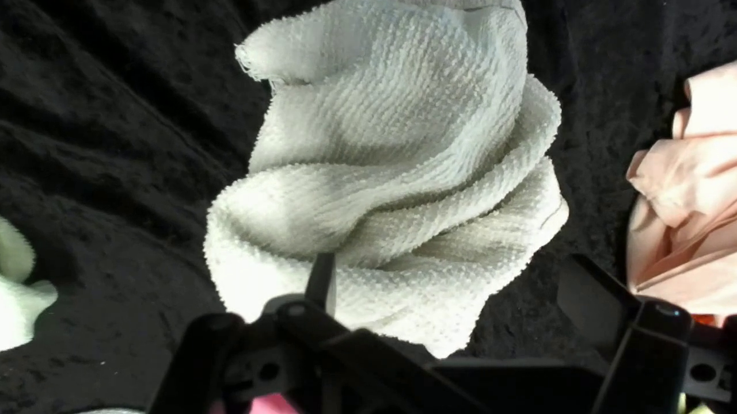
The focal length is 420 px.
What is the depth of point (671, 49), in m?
0.26
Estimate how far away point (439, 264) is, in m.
0.21
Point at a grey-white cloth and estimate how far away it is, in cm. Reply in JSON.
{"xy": [391, 150], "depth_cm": 20.3}
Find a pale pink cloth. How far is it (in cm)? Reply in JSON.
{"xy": [702, 202], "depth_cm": 25.4}
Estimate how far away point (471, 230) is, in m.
0.22
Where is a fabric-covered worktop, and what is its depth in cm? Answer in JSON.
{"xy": [116, 150], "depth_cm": 24.7}
